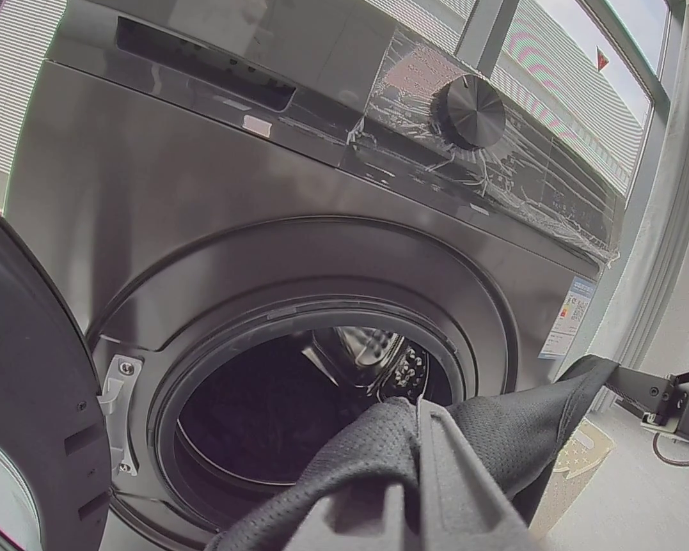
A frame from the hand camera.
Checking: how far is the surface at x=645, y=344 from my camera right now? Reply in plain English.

162.2 cm from the camera.

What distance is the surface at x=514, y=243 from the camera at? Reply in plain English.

28.6 cm or so.

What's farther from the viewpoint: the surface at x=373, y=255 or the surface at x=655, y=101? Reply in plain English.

I'd go with the surface at x=655, y=101.

